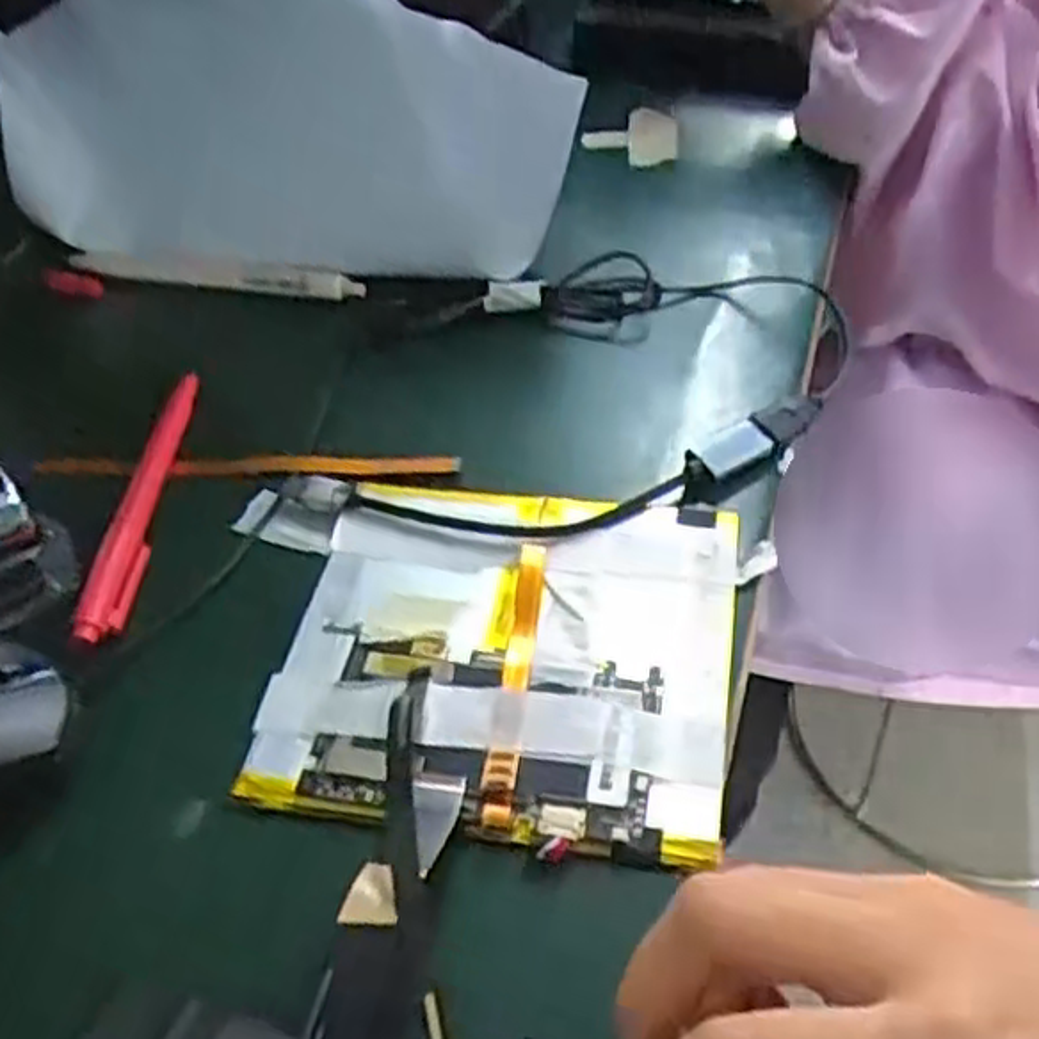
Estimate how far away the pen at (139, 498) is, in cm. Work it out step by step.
Opposite edges: (196, 374), (87, 644)
True size parallel to the image plane ≈ 10.1 cm
Apparent size = √((196 − 87)² + (644 − 374)²) = 291 px
Focal length ≈ 1100 px
Depth = focal length × true size ÷ apparent size = 1100 × 10.1 ÷ 291 = 38.2 cm
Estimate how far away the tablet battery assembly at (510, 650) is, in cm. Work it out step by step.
Opposite edges: (260, 701), (731, 701)
True size parallel to the image plane ≈ 13.9 cm
Apparent size = 731 − 260 = 471 px
Depth = focal length × true size ÷ apparent size = 1100 × 13.9 ÷ 471 = 32.5 cm
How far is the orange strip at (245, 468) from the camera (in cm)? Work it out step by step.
Opposite edges: (32, 465), (461, 465)
True size parallel to the image plane ≈ 15.2 cm
Apparent size = 461 − 32 = 429 px
Depth = focal length × true size ÷ apparent size = 1100 × 15.2 ÷ 429 = 39.0 cm
